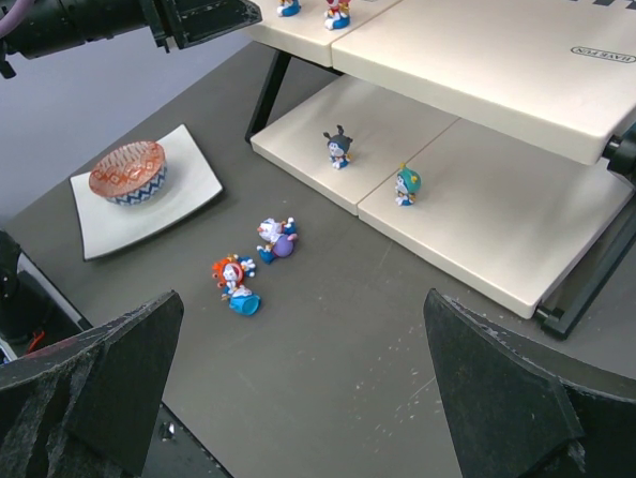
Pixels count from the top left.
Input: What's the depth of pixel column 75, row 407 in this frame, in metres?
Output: 0.081 metres or so.
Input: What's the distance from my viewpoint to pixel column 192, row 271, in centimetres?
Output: Close to 54.2 centimetres.
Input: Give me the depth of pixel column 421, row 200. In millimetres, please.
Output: Around 507 millimetres.
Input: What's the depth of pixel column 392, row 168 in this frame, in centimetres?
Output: I'd estimate 55.2 centimetres.
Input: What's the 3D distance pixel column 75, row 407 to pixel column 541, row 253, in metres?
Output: Looks like 0.441 metres.
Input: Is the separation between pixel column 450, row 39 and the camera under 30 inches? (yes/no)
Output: Yes
